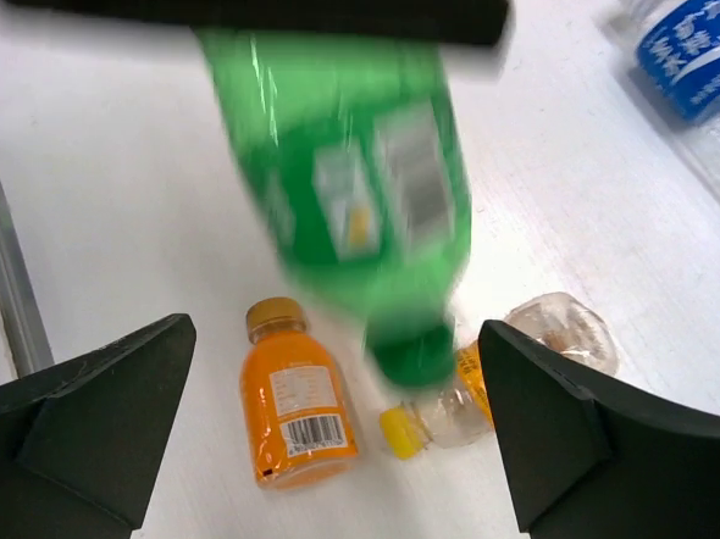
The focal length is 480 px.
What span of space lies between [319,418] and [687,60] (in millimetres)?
335

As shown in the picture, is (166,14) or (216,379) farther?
(216,379)

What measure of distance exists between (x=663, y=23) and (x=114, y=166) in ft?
1.447

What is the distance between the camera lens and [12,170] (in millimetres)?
433

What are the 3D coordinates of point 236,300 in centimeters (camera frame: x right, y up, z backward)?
(-9.6, -2.4, -37.0)

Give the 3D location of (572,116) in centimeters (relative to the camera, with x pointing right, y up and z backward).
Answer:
(16.6, 12.0, -37.5)

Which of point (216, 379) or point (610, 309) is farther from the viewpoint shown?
point (216, 379)

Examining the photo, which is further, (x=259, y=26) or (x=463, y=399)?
(x=463, y=399)

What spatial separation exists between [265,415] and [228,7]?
228mm

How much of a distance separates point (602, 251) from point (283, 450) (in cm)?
25.8

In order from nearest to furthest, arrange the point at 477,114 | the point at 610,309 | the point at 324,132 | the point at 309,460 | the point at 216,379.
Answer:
the point at 324,132, the point at 309,460, the point at 610,309, the point at 216,379, the point at 477,114

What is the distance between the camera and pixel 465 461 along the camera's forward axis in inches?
12.51

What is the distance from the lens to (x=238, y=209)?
391 mm

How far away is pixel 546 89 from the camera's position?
1.259 feet

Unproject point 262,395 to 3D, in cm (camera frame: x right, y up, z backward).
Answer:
(-5.8, -7.5, -28.1)

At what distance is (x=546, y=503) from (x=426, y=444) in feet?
0.776

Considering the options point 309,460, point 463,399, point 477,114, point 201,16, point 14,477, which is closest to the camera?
point 14,477

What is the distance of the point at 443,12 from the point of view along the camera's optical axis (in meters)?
0.105

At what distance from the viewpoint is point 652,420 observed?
2.82 inches

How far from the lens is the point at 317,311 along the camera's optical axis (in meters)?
0.360

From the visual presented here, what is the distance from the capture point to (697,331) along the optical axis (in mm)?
321

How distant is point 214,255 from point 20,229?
187 millimetres

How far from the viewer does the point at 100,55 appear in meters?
0.455
